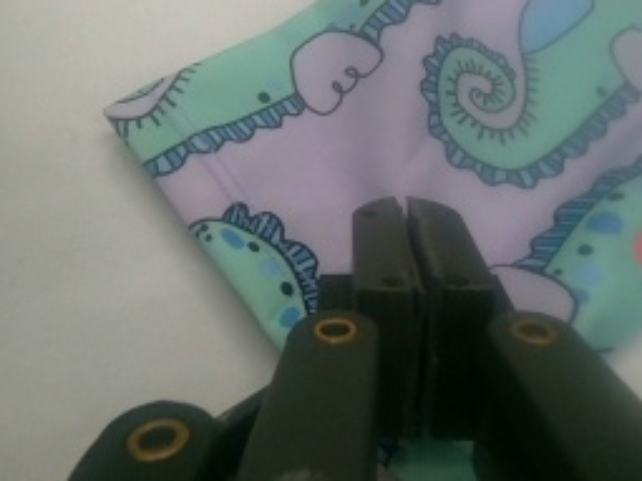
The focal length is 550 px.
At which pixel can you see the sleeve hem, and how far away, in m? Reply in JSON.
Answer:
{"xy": [242, 240], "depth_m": 0.097}

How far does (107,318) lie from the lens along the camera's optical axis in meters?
0.107

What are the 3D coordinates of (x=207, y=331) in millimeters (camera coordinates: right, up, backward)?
(-22, -17, -106)

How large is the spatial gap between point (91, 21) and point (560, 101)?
0.402 ft

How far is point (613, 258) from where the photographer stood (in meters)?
0.097

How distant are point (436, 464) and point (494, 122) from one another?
0.075 metres

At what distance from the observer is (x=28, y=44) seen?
14.4cm

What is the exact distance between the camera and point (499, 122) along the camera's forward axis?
0.121 meters

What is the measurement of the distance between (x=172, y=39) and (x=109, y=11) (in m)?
0.021

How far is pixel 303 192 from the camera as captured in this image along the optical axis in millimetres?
103

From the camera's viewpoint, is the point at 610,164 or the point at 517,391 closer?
the point at 517,391

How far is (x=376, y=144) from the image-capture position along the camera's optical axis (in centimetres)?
11.4

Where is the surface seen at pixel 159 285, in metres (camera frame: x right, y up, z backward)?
(-0.032, -0.009, -0.111)

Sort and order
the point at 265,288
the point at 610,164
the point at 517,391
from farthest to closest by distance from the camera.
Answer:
the point at 610,164 → the point at 265,288 → the point at 517,391

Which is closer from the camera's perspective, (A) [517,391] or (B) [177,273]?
(A) [517,391]

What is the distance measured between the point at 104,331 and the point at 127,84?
6.5 centimetres

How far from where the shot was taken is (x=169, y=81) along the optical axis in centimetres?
11.4

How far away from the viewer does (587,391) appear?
0.198ft
